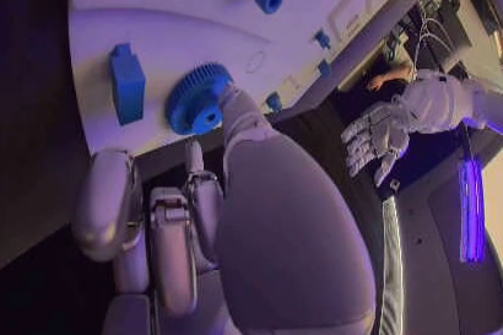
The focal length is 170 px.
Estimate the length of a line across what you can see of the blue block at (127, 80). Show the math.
Physical span ≈ 3.1 cm
Edge pixels: (124, 43), (132, 121)
Apparent span = sqrt((132 - 124)^2 + (121 - 43)^2) = 78 px
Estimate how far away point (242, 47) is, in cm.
11.6
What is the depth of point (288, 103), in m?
0.343
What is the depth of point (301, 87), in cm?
30.2
